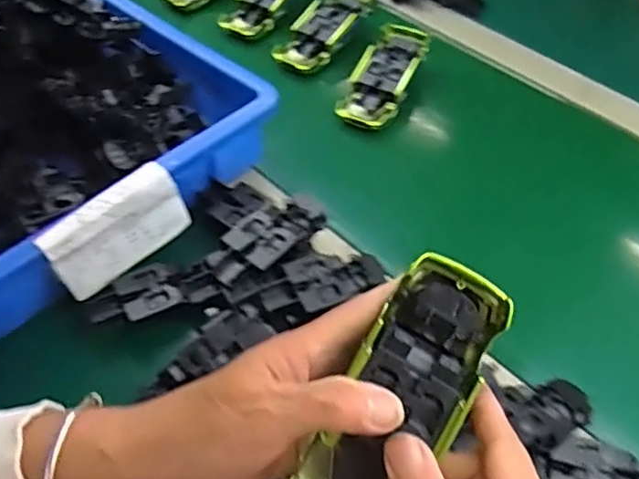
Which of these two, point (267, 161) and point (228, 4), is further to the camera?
point (228, 4)

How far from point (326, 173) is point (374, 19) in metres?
0.19

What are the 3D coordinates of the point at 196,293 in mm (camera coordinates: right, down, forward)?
(-89, 39, 475)

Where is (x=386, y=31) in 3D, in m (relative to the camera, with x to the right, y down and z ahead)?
(0.073, -0.227, 0.678)

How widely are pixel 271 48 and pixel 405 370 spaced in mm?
514

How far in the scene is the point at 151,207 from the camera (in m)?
0.48

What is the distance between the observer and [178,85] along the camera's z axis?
1.860 ft

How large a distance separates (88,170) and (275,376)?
1.123ft

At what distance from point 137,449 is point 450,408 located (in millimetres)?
139

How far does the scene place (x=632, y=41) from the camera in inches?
29.37

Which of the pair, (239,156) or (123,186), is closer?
(123,186)

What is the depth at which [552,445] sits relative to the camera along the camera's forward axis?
0.41m

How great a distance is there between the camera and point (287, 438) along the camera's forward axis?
27.0 centimetres

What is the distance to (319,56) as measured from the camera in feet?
2.29

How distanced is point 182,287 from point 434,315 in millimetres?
242

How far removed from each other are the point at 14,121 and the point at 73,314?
171mm

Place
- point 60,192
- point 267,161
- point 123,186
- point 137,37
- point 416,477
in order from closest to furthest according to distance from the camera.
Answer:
point 416,477 → point 123,186 → point 60,192 → point 137,37 → point 267,161

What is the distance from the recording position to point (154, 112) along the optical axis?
0.58 meters

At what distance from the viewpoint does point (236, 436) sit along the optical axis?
269 millimetres

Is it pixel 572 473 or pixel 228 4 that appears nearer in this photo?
pixel 572 473

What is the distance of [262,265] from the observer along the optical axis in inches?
18.34

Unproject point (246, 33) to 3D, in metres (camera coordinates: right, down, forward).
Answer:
(-0.086, -0.243, 0.740)

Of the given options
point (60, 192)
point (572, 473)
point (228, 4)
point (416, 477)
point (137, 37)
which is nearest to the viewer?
point (416, 477)
